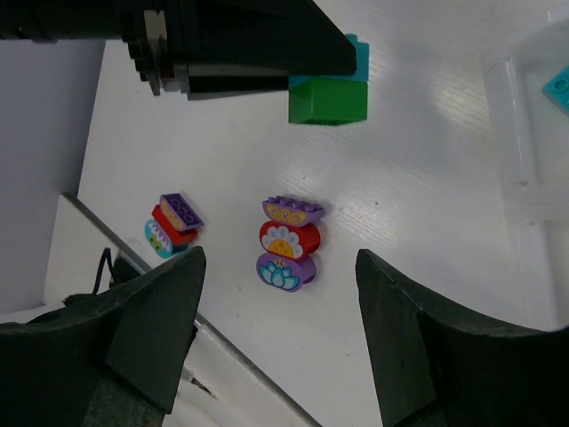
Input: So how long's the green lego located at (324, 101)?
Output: 0.041 metres
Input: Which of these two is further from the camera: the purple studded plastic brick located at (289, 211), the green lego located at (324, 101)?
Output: the purple studded plastic brick
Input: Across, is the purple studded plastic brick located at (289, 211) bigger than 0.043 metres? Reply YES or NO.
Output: NO
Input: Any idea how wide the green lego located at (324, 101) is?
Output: 0.023 metres
